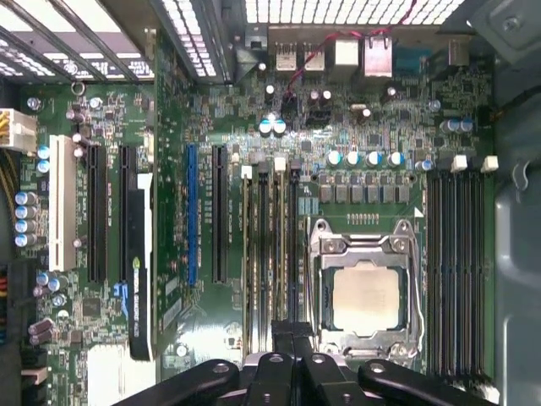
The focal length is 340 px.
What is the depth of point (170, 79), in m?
0.172
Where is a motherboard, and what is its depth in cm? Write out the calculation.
Position in the image: (218, 211)
Edge pixels: (23, 219), (492, 219)
Apparent size = 492 - 23 = 469 px
True size ≈ 31.4 cm
Depth = focal length × true size / apparent size = 340 × 31.4 / 469 = 22.8 cm
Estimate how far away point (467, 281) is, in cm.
22.3
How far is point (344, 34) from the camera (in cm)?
19.8
